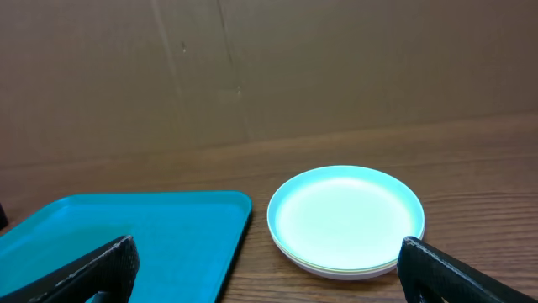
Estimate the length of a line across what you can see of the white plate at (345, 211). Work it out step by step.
True size ≈ 18.0 cm
Edge pixels: (269, 205), (422, 235)
Apparent size = sqrt((422 - 269)^2 + (235 - 205)^2) = 156 px
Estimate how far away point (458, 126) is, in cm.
52.9
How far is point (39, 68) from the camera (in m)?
0.659
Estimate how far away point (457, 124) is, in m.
0.541
